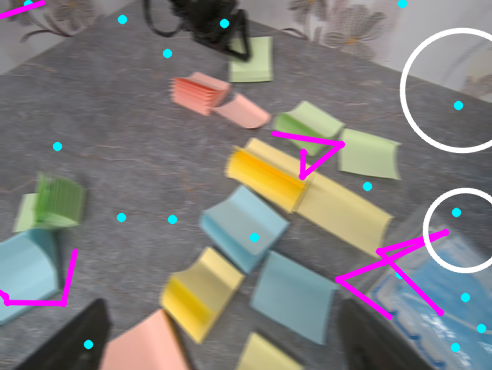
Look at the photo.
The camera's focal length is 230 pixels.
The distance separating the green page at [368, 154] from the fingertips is 0.35 metres.
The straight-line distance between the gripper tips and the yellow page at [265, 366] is 0.18 metres.
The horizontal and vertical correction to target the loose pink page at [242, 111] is 0.03 metres right and 0.00 metres up.
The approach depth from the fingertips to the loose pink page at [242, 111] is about 0.36 metres.
